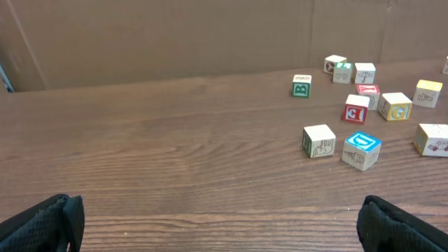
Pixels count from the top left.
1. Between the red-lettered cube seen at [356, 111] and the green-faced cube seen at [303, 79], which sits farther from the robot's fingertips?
the green-faced cube
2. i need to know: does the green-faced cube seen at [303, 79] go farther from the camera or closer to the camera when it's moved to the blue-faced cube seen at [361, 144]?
closer
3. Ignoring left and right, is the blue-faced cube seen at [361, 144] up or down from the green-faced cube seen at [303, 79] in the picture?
down
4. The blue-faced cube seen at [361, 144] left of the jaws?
no
